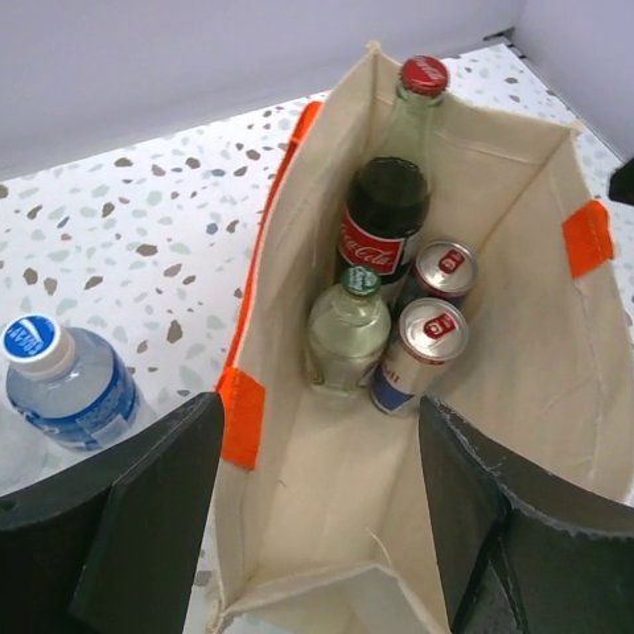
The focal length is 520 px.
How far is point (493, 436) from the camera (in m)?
0.37
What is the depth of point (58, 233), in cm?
53.3
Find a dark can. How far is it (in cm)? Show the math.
Location: (443, 274)
Edges: (411, 272), (465, 294)
Apparent size = √((465 − 411)² + (294 − 272)²) = 58 px
Actual size ≈ 4.6 cm
Distance = focal length × actual size / apparent size = 520 × 4.6 / 58 = 41.2 cm
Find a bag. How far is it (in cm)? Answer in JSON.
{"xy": [326, 542], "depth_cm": 42.2}
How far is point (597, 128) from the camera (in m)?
0.77
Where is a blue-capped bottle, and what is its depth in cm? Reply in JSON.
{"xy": [70, 386], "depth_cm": 28.6}
